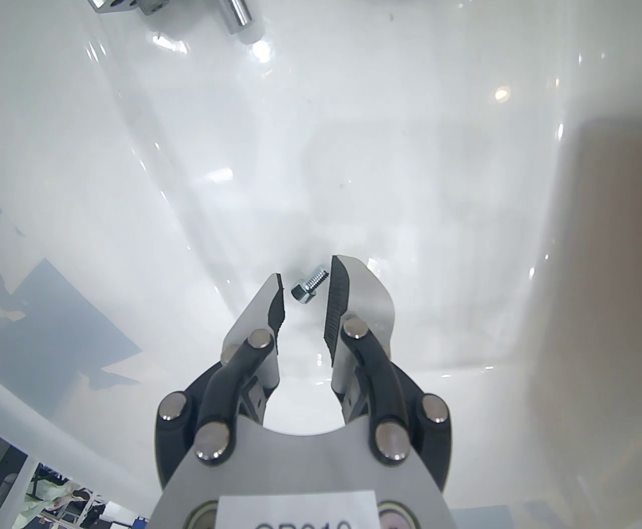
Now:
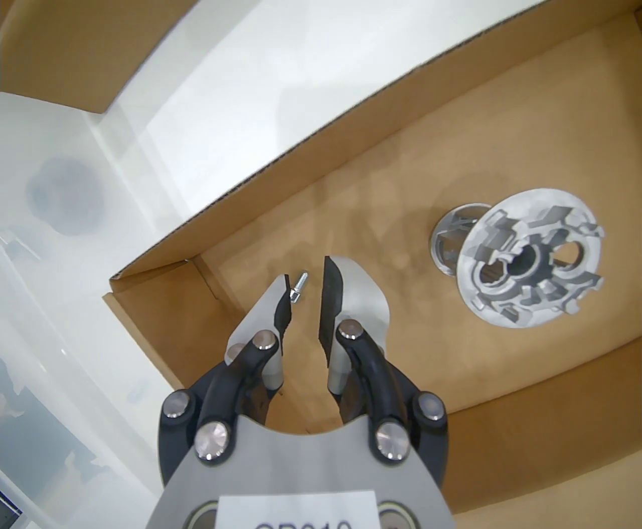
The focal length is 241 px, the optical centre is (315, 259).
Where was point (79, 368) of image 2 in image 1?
[214, 291]
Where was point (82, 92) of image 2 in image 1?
out of view
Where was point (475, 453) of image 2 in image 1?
out of view
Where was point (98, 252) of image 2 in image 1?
[366, 81]
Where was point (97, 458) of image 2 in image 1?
hidden
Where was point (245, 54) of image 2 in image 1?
out of view
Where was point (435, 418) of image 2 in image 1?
on the gripper
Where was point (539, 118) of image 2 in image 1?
out of view
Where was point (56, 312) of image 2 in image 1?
[198, 194]
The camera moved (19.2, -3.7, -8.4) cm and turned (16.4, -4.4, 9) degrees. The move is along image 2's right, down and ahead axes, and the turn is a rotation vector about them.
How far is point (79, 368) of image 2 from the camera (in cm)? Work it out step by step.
Match in image 1: (214, 291)
Lens distortion: too large to triangulate
Depth: about 22.9 cm
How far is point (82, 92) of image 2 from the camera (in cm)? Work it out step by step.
Match in image 1: out of view, so can't triangulate
Depth: about 12.0 cm
